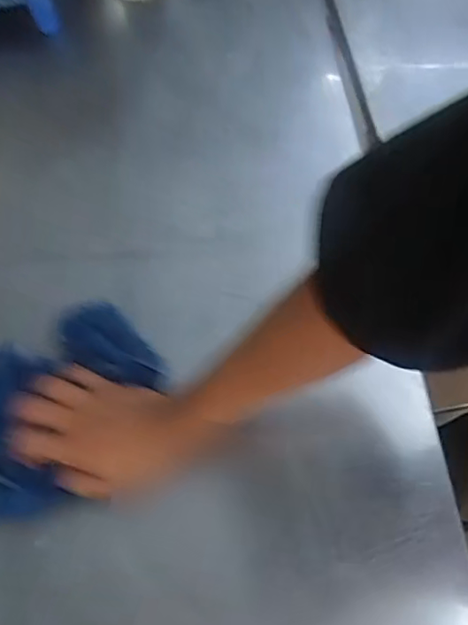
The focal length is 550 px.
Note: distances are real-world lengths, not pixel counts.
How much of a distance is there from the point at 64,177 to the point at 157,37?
25.8 centimetres

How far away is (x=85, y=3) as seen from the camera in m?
0.841

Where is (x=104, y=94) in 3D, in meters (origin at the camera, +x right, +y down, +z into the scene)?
(-0.148, -0.257, 0.706)

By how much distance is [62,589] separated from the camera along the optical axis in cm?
47.1

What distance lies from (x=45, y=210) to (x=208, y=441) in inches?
12.02

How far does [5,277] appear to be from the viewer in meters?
0.601

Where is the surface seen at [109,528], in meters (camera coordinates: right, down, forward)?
(-0.107, 0.191, 0.491)

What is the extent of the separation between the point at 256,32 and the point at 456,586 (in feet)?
2.203

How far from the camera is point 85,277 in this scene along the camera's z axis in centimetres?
59.0

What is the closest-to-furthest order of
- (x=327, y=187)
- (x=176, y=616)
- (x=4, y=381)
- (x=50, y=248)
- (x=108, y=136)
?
(x=327, y=187), (x=176, y=616), (x=4, y=381), (x=50, y=248), (x=108, y=136)

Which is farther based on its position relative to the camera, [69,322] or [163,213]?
[163,213]

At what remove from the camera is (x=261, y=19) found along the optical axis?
0.738 meters

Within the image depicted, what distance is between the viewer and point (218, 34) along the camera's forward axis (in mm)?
739

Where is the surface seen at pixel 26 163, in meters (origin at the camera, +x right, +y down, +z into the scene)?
(-0.216, -0.157, 0.642)

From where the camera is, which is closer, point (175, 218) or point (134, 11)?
point (175, 218)

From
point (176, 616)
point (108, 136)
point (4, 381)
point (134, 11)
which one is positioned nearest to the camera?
point (176, 616)

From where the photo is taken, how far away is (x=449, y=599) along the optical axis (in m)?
0.439

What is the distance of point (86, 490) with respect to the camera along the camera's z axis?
18.88 inches

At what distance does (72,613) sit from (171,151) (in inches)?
18.62

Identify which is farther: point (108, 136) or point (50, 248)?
point (108, 136)

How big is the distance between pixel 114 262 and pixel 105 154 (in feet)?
0.446

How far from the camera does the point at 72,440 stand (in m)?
0.481

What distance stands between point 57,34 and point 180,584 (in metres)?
0.665
